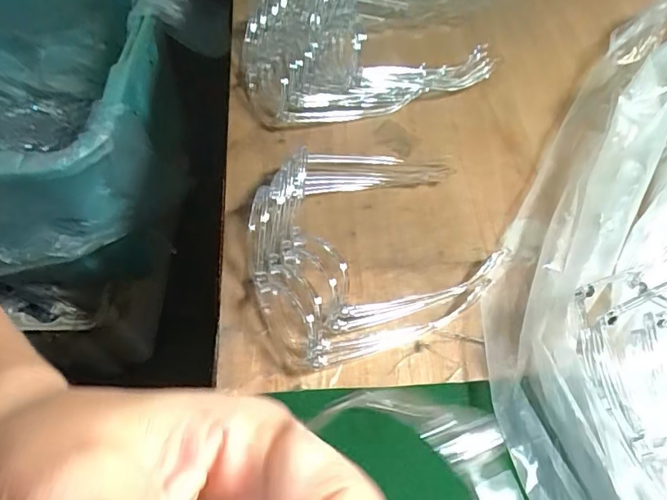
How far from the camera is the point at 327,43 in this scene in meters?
0.460

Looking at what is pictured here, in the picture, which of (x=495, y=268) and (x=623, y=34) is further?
(x=623, y=34)

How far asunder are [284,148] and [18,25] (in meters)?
0.712

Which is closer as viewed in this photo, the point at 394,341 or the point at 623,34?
the point at 394,341

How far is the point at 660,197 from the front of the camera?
347mm

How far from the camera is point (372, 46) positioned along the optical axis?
0.503 meters

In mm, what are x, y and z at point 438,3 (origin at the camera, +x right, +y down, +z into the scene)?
(111, -260, 514)

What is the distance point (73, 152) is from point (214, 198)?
192mm

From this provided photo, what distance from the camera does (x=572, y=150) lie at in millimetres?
413

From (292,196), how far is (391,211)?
79 mm

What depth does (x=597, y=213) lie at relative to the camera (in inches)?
13.79

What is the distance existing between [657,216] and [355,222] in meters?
0.222

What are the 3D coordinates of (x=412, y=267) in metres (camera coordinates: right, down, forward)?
(0.060, 0.013, 0.369)

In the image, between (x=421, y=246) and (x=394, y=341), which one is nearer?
(x=394, y=341)

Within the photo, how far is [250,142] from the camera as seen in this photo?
1.422 feet

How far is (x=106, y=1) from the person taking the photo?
2.709ft

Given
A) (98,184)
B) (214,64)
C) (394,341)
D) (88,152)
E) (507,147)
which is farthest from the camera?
(214,64)

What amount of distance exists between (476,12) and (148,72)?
489 millimetres

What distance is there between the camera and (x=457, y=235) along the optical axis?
1.251 ft

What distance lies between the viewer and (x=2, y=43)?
0.890 m

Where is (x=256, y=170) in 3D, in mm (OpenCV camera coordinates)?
(-62, -65, 407)

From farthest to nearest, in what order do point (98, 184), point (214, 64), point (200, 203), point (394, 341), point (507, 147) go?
1. point (214, 64)
2. point (200, 203)
3. point (98, 184)
4. point (507, 147)
5. point (394, 341)
